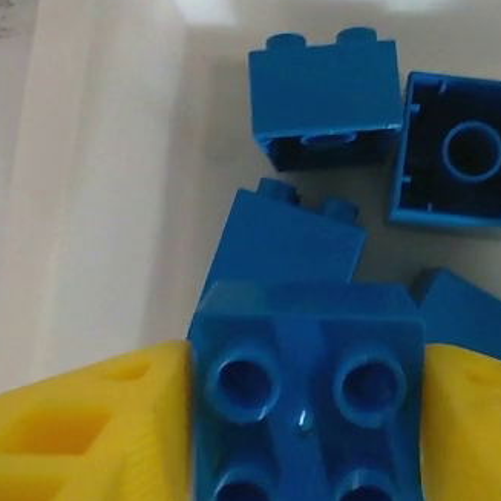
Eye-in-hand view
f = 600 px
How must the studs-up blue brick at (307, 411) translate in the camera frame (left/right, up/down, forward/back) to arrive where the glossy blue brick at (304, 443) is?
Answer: 0 millimeters to the left, 4 millimeters down, 1 millimeter back
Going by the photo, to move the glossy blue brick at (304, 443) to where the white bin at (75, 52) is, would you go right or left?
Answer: left
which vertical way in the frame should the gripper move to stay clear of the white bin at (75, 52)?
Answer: down
